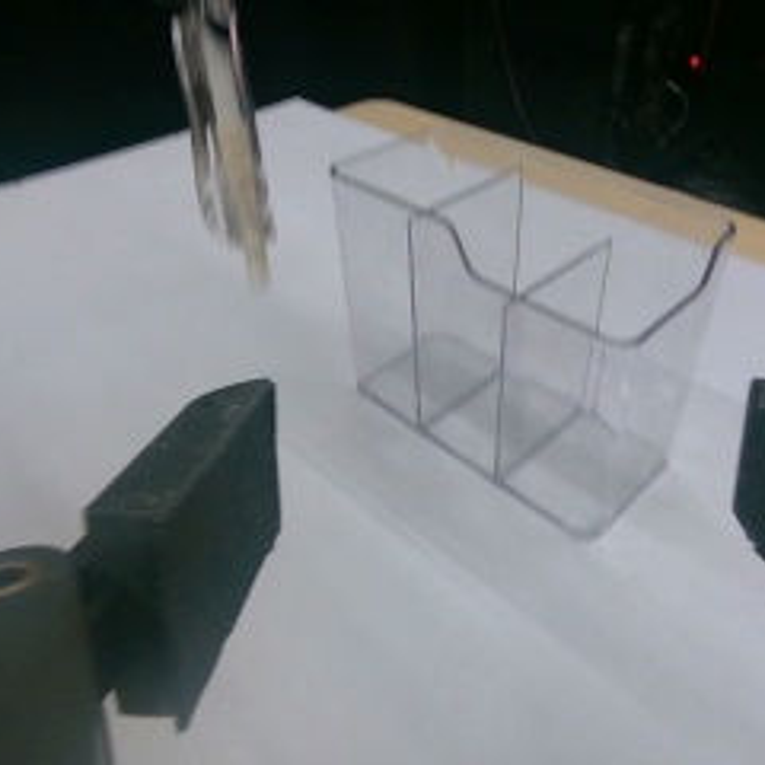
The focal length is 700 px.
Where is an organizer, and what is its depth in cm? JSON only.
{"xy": [527, 320], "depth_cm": 20.5}
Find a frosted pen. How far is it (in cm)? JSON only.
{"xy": [227, 167], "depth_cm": 15.6}
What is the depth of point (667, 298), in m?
0.233
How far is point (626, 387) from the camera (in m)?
0.195
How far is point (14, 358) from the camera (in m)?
0.325
